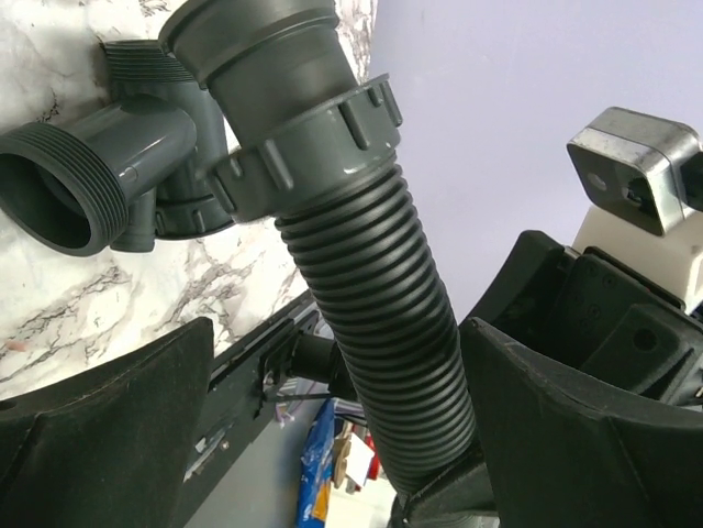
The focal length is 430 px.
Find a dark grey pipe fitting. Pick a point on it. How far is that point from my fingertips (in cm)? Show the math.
Where the fingertips would meet: at (336, 323), depth ≈ 14.9 cm
Dark grey pipe fitting: at (71, 180), depth ≈ 16.6 cm
Ahead = object depth - fingertip depth = 16.6 - 14.9 = 1.7 cm
Right of the fingertips ≈ -10.4 cm
Down from the fingertips ≈ -5.3 cm
Total distance = sqrt(ahead^2 + right^2 + down^2) = sqrt(1.7^2 + (-10.4)^2 + (-5.3)^2) = 11.8 cm
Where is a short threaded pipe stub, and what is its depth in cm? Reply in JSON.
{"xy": [81, 200], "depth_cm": 17.0}
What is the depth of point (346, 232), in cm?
12.7
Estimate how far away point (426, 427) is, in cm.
15.7
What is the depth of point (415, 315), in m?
0.140
